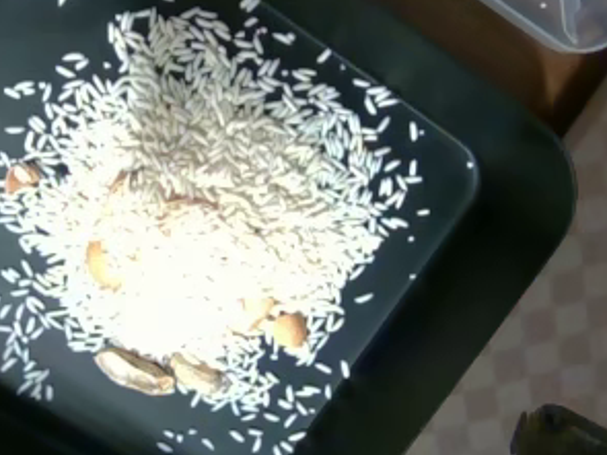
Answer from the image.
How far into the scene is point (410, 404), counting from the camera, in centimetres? 22.3
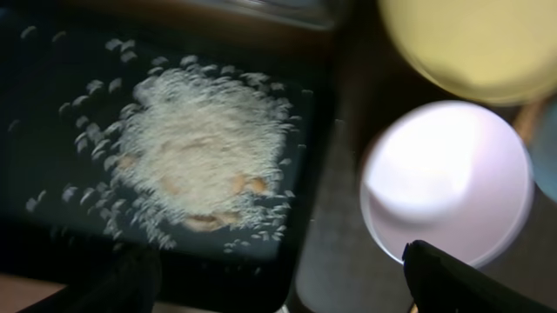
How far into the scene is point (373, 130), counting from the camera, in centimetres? 23.0
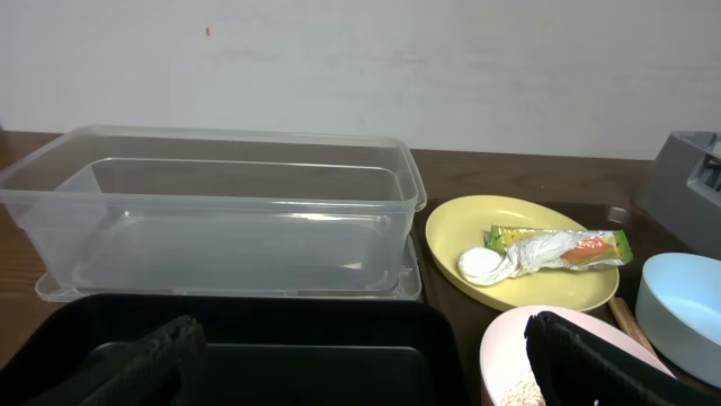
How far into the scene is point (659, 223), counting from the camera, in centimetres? 45.6
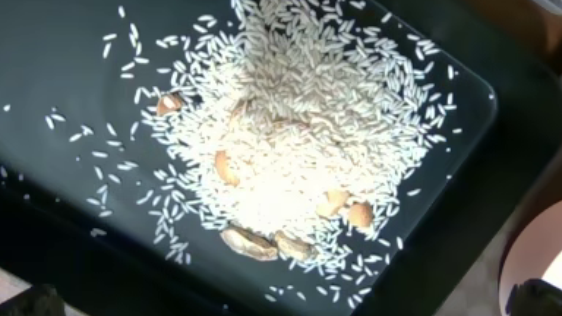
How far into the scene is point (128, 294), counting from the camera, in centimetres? 21.7
